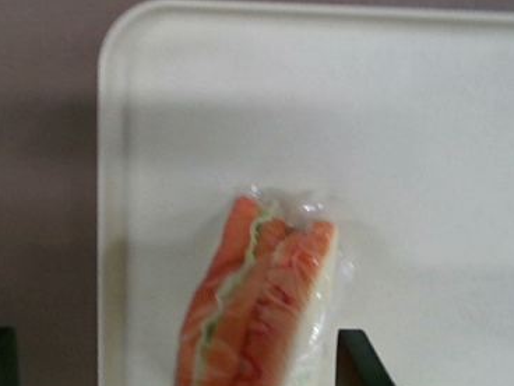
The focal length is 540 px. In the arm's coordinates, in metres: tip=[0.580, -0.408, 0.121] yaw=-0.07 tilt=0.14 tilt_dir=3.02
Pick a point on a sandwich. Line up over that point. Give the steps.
Sandwich: pixel (253, 339)
Going straight down, the gripper lands at: (221, 245)
Offset right in the picture ≈ 0.018 m
Offset up in the picture ≈ -0.022 m
Picture right, in the arm's axes = (cos(yaw), sin(yaw)) = (cos(-0.07), sin(-0.07)) = (0.998, -0.070)
Picture up, in the arm's axes = (-sin(yaw), cos(yaw)) = (0.070, 0.998)
Move = offset right × picture right + offset up × picture up = 0.018 × (0.998, -0.070) + (-0.022) × (0.070, 0.998) = (0.016, -0.023) m
Target = tip + move = (0.580, -0.408) + (0.016, -0.023) = (0.596, -0.431) m
Length of the move = √(0.016² + (-0.023)²) = 0.028 m
Lined up to begin with (within 0.02 m)? 0.028 ≥ 0.02, so no
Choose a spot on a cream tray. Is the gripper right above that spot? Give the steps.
Cream tray: pixel (496, 129)
Going straight down, the gripper lands at: (221, 245)
Offset right in the picture ≈ 0.126 m
Offset up in the picture ≈ 0.052 m
Picture right, in the arm's axes = (cos(yaw), sin(yaw)) = (cos(-0.07), sin(-0.07)) = (0.998, -0.070)
Picture up, in the arm's axes = (-sin(yaw), cos(yaw)) = (0.070, 0.998)
Move = offset right × picture right + offset up × picture up = 0.126 × (0.998, -0.070) + 0.052 × (0.070, 0.998) = (0.129, 0.043) m
Target = tip + move = (0.580, -0.408) + (0.129, 0.043) = (0.709, -0.365) m
Length of the move = √(0.129² + 0.043²) = 0.136 m
Lined up (within 0.02 m)? 0.136 ≥ 0.02, so no
